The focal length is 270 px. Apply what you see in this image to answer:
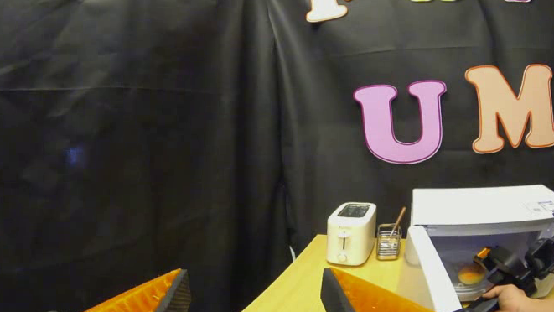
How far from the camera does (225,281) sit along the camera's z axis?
728 mm

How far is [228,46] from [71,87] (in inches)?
21.90

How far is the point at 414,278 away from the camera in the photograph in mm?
333

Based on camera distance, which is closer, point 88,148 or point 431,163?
point 88,148

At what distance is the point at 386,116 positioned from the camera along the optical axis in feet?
2.721

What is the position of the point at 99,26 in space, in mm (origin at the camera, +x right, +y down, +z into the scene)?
(-385, -326, 429)

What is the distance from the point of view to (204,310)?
64.2cm

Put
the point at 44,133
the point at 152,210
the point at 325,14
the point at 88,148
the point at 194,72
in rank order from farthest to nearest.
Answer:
the point at 325,14, the point at 194,72, the point at 152,210, the point at 88,148, the point at 44,133

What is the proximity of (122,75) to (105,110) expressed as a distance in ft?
0.331

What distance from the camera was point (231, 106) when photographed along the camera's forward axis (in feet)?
2.707

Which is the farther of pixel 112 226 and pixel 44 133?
pixel 112 226

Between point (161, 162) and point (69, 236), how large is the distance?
0.955 ft

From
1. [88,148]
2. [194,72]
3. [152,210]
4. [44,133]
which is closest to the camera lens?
[44,133]

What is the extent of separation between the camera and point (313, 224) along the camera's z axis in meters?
1.023

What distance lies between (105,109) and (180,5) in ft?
1.433

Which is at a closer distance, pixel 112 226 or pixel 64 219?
pixel 64 219

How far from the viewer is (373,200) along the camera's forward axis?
2.941 ft

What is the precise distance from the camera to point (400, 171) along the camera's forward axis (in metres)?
0.836

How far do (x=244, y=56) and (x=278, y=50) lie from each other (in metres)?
0.192

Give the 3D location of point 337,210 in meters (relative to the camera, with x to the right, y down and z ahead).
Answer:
(0.182, 0.186, 0.774)

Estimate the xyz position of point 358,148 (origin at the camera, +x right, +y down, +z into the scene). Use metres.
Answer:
(0.286, -0.028, 0.910)

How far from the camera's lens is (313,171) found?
3.311 ft

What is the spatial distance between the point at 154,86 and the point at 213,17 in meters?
0.393
